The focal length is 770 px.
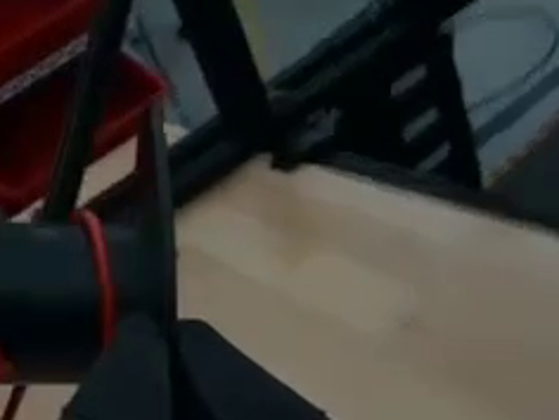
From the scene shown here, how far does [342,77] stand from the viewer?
2.334 feet

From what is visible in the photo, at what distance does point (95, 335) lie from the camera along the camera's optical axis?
120 mm

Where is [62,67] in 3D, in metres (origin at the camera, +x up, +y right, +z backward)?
(0.382, -0.577, -1.991)

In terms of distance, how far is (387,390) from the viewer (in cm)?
41.1

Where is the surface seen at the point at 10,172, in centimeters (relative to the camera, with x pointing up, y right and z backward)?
(10.2, -71.0, -194.7)

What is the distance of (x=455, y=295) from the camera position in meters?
0.457

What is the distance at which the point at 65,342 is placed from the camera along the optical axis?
0.389 ft

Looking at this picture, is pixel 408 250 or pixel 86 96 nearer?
pixel 408 250

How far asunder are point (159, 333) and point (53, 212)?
0.512 metres

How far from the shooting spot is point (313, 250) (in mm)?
535

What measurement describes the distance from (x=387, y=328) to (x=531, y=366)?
0.079 meters

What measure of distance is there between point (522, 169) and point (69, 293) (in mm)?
1880

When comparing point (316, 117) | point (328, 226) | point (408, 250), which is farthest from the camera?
point (316, 117)

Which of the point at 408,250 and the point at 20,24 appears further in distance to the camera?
the point at 20,24

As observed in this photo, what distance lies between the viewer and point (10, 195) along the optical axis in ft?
6.106

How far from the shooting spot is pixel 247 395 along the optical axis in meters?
0.081

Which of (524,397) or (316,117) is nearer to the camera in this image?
(524,397)

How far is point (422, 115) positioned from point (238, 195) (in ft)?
0.753

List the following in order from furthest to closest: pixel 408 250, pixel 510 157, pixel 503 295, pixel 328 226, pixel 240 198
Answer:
1. pixel 510 157
2. pixel 240 198
3. pixel 328 226
4. pixel 408 250
5. pixel 503 295

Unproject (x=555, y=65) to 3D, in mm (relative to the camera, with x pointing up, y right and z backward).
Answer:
(394, 732, -2303)

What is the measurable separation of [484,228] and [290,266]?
0.121m

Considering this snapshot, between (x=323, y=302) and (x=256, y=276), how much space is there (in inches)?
2.48

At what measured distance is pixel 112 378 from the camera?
82 millimetres
